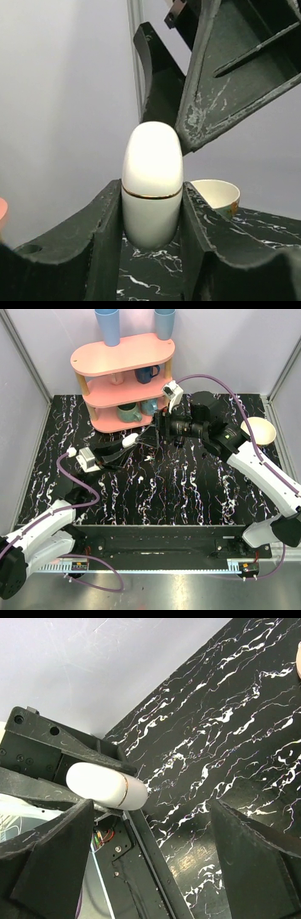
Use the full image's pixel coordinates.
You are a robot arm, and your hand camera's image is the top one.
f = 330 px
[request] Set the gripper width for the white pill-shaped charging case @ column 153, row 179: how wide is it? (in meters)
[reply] Around 0.021 meters, I'd say.
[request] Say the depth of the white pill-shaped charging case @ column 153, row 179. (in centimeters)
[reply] That's 11.2 centimeters.
